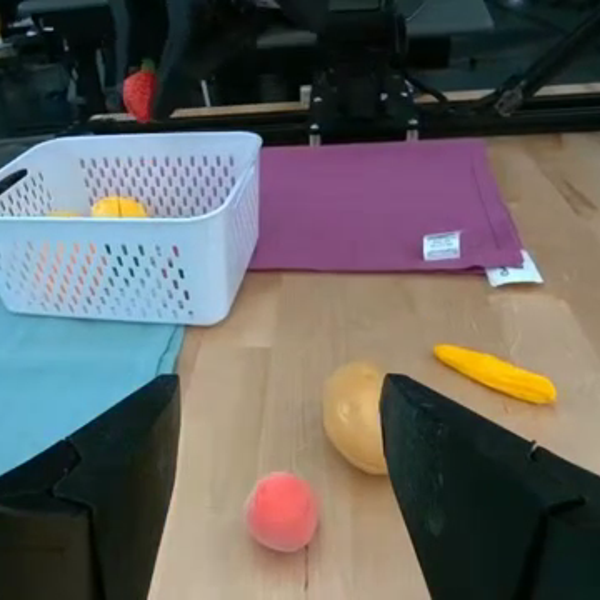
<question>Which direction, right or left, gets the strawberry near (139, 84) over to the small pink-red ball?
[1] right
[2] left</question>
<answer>[1] right</answer>
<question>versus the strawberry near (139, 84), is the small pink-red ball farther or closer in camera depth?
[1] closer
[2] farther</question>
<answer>[1] closer</answer>
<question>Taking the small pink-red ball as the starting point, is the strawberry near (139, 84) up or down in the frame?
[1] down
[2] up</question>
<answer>[2] up</answer>
